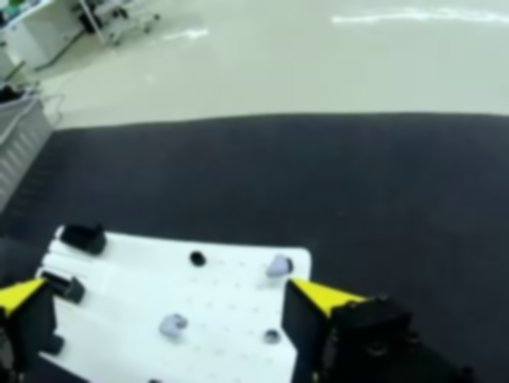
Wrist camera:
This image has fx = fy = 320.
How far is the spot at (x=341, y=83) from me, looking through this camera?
1.62 metres.
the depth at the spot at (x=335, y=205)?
0.30 metres.
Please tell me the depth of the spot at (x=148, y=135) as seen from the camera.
0.43 metres.
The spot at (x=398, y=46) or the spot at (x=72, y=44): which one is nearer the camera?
The spot at (x=398, y=46).
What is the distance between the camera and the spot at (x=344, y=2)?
2.25 metres.
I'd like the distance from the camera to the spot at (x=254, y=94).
1.73 metres.
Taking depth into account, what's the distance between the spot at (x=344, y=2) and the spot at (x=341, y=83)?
1.18 metres.
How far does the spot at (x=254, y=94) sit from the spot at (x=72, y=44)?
3.10 metres.
